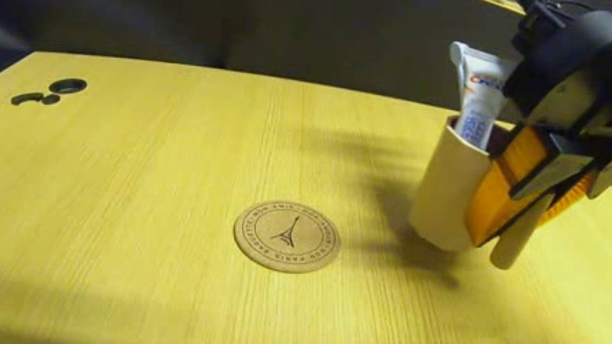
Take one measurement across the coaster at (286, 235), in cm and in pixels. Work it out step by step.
True span ≈ 9.4 cm
Edges: (233, 226), (340, 247)
Span in the image = √((340 - 233)² + (247 - 226)²) = 109 px
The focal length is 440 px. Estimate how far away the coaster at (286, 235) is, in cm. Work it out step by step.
Distance from the camera = focal length × true span / span in the image = 440 × 9.4 / 109 = 37.9 cm
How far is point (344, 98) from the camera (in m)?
0.643
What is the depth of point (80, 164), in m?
0.415
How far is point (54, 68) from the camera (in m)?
0.601
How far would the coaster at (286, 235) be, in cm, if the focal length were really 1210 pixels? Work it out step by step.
Distance from the camera = focal length × true span / span in the image = 1210 × 9.4 / 109 = 104.3 cm
